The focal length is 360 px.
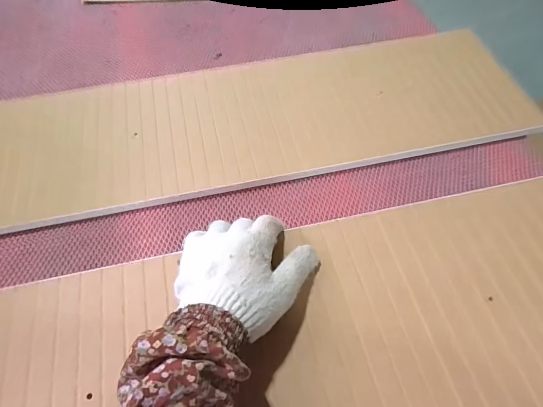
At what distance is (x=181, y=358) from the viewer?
23.5cm

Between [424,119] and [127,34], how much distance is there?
20.29 inches

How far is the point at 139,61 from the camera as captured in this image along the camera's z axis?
0.587 metres

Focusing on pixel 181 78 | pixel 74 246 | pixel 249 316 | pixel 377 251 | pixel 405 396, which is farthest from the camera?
pixel 181 78

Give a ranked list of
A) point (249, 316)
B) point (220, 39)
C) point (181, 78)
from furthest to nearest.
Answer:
1. point (220, 39)
2. point (181, 78)
3. point (249, 316)

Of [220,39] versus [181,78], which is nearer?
[181,78]

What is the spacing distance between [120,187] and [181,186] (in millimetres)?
76

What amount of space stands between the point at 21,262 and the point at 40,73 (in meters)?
0.326

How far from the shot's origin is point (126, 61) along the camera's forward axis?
1.928 ft

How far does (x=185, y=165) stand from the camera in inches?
18.48

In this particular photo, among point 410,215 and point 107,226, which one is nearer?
point 410,215

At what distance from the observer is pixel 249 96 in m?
0.533

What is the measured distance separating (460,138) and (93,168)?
48.5cm

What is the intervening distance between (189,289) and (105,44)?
0.521 metres

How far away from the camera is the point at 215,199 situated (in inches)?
18.11

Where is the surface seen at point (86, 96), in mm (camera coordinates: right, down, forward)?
(-273, -158, 527)

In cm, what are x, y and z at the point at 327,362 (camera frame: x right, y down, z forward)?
(4.8, 13.5, 30.9)

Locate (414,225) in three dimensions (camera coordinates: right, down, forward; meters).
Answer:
(0.148, 0.023, 0.380)

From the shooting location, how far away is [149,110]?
20.21 inches

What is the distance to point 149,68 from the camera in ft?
1.882

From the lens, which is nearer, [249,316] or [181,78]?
[249,316]

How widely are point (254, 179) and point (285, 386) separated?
247mm

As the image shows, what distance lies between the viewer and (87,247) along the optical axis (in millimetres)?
424
